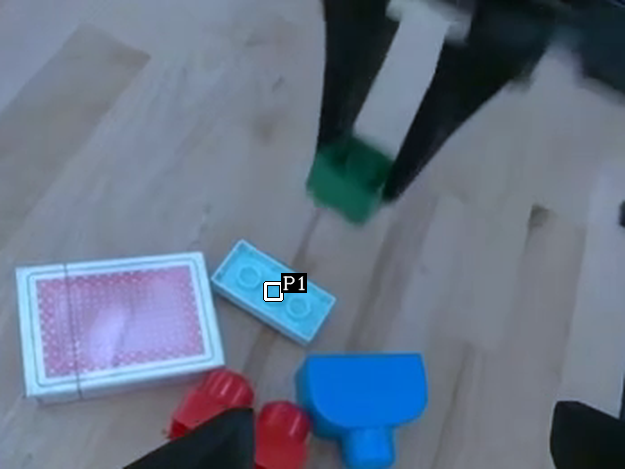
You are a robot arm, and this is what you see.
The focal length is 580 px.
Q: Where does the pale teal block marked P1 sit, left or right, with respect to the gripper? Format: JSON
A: {"estimate": "left"}
